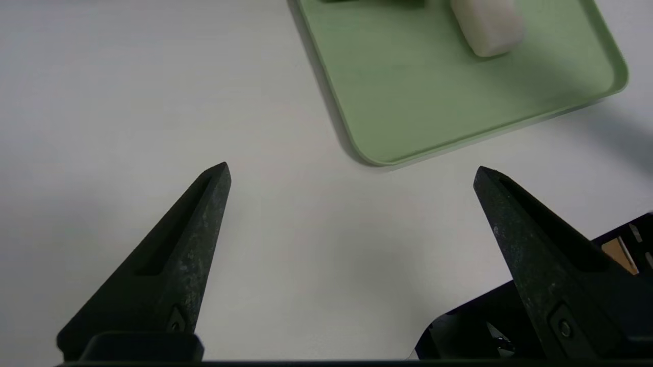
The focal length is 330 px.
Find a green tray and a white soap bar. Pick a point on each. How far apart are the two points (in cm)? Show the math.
Green tray: pixel (427, 96), depth ≈ 34.0 cm
White soap bar: pixel (491, 21), depth ≈ 34.4 cm
Gap across the image ≈ 10.7 cm
Depth gap = 34.4 - 34.0 = 0.4 cm
Straight-line distance = √(gap across the image² + depth gap²) = √(10.7² + 0.4²) = 10.7 cm
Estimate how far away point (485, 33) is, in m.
0.341
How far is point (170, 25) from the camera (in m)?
0.297
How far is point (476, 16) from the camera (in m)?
0.344
